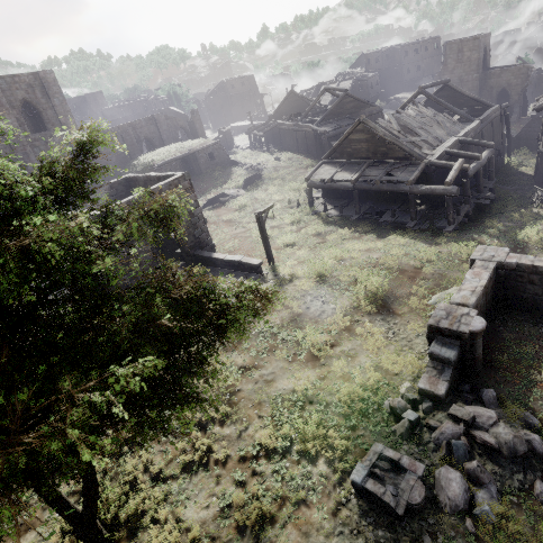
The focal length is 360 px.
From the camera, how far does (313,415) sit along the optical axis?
38.0ft

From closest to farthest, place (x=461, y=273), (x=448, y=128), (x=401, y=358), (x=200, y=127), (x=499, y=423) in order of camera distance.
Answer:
1. (x=499, y=423)
2. (x=401, y=358)
3. (x=461, y=273)
4. (x=448, y=128)
5. (x=200, y=127)

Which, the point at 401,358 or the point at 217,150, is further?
the point at 217,150

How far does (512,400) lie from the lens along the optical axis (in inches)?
431

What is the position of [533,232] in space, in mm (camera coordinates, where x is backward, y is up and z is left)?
(-18869, 2217, -14608)

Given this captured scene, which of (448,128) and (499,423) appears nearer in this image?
(499,423)

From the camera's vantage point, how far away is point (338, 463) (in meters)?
10.3

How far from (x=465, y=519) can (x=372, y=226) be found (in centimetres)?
1846

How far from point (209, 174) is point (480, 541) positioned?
34.5m

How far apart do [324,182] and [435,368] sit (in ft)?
59.1

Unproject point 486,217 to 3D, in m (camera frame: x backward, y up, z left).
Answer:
(-22.56, 3.61, -14.23)

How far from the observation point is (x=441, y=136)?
25.0m

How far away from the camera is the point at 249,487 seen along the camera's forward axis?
33.4 ft

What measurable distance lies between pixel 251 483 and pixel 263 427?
176cm

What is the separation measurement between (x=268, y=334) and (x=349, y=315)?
11.9 feet

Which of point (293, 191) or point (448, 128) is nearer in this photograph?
point (448, 128)

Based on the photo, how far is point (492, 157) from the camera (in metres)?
23.5

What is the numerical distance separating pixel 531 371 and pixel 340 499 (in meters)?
7.66

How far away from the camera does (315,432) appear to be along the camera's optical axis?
36.7ft

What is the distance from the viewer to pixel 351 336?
14.7 meters

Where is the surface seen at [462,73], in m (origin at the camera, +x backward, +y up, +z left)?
(-45.50, 27.30, -26.35)

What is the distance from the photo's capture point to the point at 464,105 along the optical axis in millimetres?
30988

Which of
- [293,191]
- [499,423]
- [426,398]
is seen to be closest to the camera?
[499,423]
